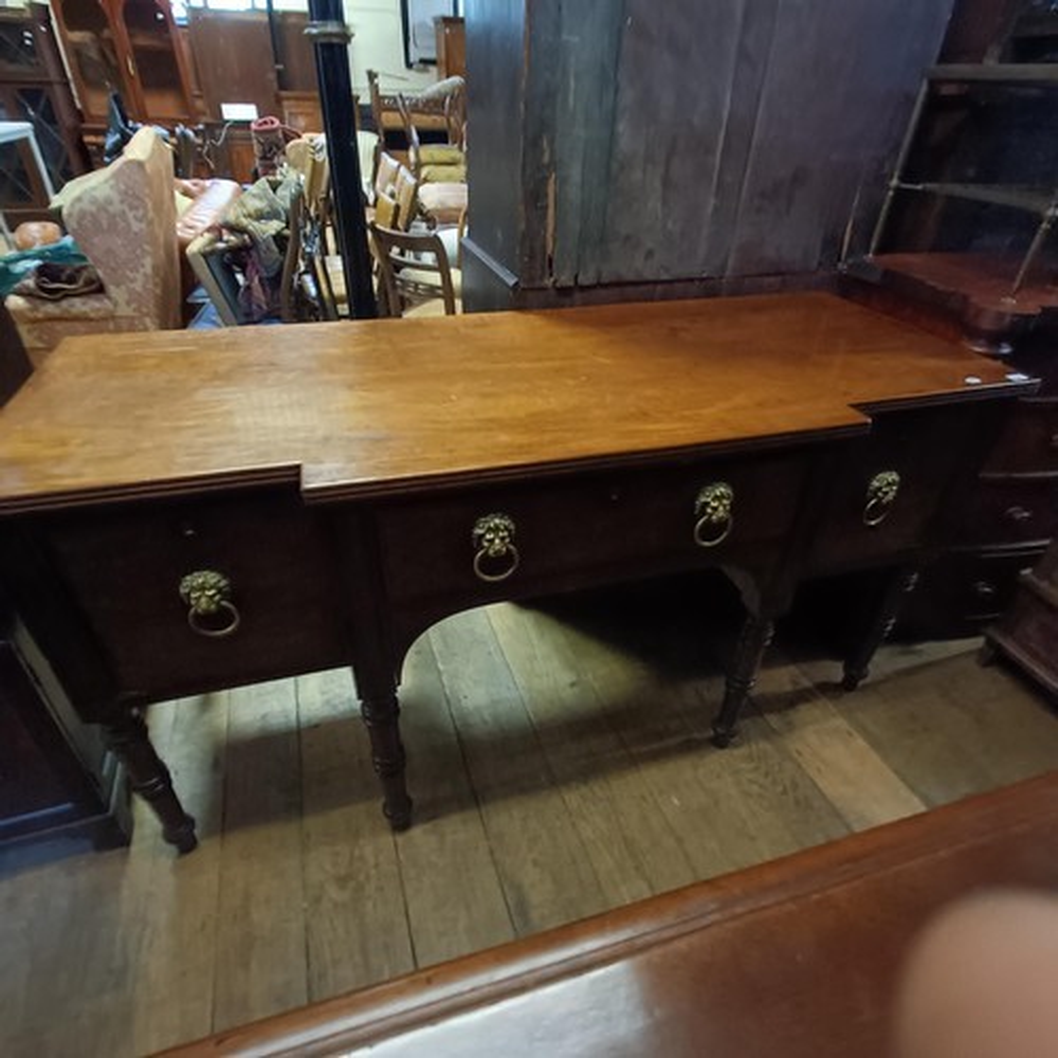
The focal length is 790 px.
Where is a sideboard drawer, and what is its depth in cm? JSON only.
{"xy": [589, 530], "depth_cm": 151.7}
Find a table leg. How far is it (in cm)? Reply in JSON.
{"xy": [151, 779], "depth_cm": 162.6}
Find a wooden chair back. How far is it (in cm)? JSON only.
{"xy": [411, 269], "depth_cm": 325.9}
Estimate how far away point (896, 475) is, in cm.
172.5
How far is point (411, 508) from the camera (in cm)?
138.8
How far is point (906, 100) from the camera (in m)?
1.952
